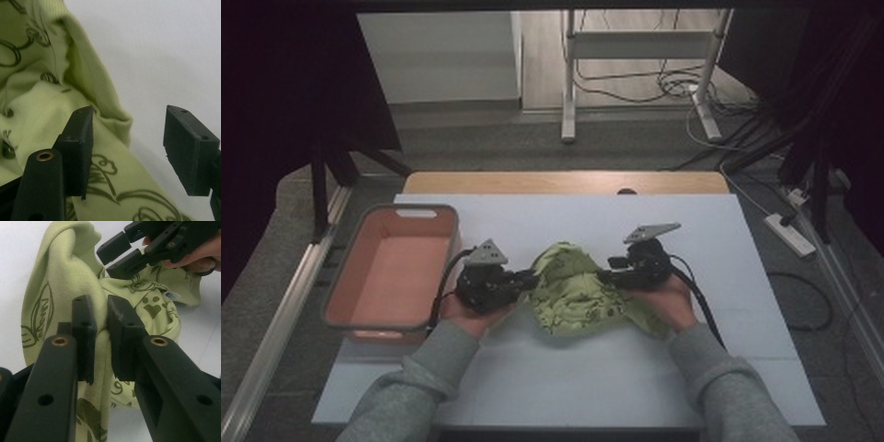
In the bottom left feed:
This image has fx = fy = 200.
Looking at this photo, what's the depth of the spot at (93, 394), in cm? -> 9.3 centimetres.
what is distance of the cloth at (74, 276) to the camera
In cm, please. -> 10.2 centimetres.
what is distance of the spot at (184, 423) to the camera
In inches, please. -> 2.1 inches.
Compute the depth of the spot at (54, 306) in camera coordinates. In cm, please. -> 11.9 centimetres.
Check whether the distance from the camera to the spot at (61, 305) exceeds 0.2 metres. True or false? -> False.
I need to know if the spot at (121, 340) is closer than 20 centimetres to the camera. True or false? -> True.
